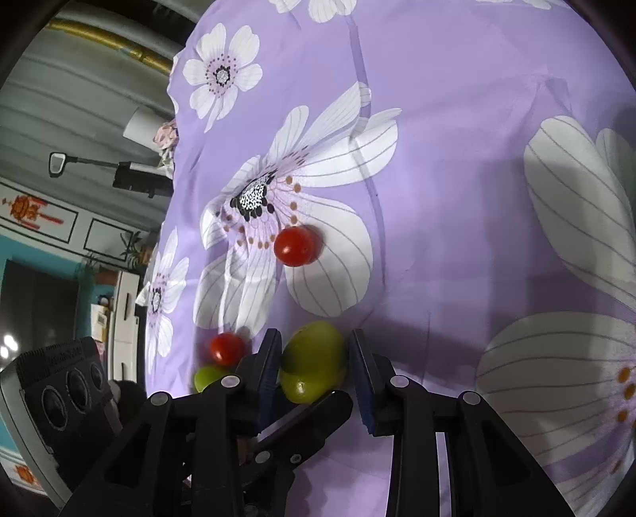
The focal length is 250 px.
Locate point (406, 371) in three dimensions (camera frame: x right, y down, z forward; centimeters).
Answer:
(4.2, 4.7, 10.5)

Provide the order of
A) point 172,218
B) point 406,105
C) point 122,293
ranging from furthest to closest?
point 122,293
point 172,218
point 406,105

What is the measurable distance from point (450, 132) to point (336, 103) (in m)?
0.134

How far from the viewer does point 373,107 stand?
152 millimetres

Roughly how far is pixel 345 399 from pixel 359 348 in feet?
0.082

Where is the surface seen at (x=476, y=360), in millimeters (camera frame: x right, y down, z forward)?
(68, 38, 84)

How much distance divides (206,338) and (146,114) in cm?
113.5

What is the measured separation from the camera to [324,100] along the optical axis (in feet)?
0.651

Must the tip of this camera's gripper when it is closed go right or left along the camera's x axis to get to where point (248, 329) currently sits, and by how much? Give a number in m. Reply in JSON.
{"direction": "left", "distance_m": 0.055}

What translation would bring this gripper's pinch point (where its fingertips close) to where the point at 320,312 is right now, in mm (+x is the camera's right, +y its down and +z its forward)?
(1, -13, 18)

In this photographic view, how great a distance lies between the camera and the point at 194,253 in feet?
0.948

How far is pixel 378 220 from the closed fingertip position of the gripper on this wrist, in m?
0.075

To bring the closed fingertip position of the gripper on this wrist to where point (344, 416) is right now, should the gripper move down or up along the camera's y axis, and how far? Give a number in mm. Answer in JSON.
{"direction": "down", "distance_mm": 28}

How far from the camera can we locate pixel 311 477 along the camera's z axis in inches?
4.54

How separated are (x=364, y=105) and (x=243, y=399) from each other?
0.674 ft

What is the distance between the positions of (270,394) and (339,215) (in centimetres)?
10.8

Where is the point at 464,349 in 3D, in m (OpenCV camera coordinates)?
(0.064, 0.033, 0.090)

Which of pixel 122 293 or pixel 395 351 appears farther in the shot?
pixel 122 293

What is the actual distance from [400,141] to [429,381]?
119 mm

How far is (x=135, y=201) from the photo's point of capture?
5.041 ft

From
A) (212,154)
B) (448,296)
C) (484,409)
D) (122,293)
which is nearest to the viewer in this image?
(484,409)

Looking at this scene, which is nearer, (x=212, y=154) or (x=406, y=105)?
(x=406, y=105)

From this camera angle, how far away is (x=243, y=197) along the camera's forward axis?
0.183 metres

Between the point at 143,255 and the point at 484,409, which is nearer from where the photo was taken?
the point at 484,409

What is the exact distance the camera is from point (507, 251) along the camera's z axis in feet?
0.266

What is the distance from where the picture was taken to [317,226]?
0.160 m

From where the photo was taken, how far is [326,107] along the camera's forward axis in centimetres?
19.2
